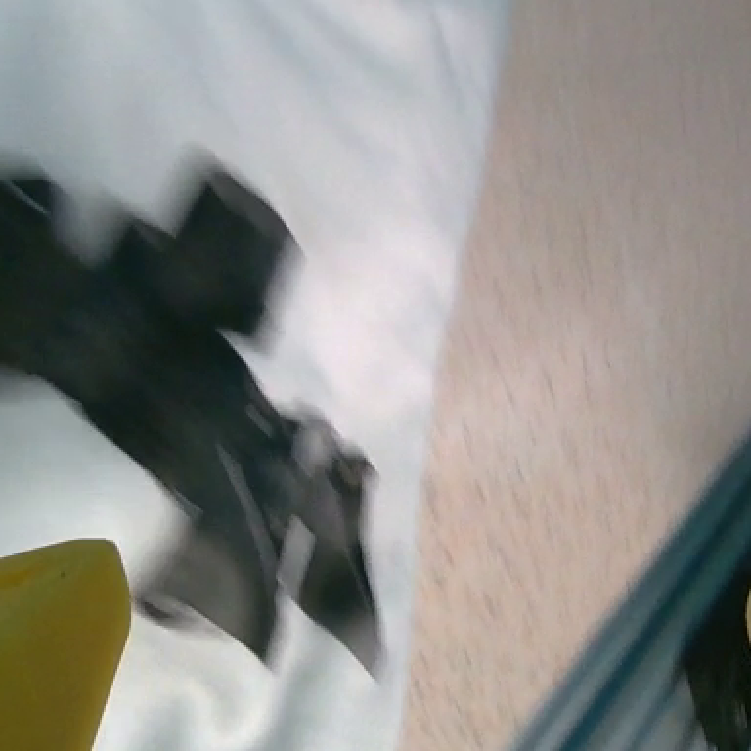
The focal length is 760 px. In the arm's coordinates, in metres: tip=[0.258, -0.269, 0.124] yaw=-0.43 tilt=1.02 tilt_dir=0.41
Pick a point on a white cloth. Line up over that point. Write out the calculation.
White cloth: at (88, 6)
Where the gripper would land: (69, 531)
Offset right in the picture ≈ -0.016 m (measured in the arm's xy plane; from this camera angle, the point appears right of the landing spot)
Offset up in the picture ≈ 0.114 m
Picture right, in the arm's axes = (cos(yaw), sin(yaw)) = (cos(-0.43), sin(-0.43)) = (0.909, -0.417)
Picture up, in the arm's axes = (-sin(yaw), cos(yaw)) = (0.417, 0.909)
Move = offset right * picture right + offset up * picture up = -0.016 * (0.909, -0.417) + 0.114 * (0.417, 0.909) = (0.033, 0.110) m
Target = tip + move = (0.258, -0.269) + (0.033, 0.110) = (0.291, -0.159) m
Distance to move = sqrt(0.033^2 + 0.110^2) = 0.115 m
Lined up to begin with (within 0.02 m)? 0.115 >= 0.02, so no
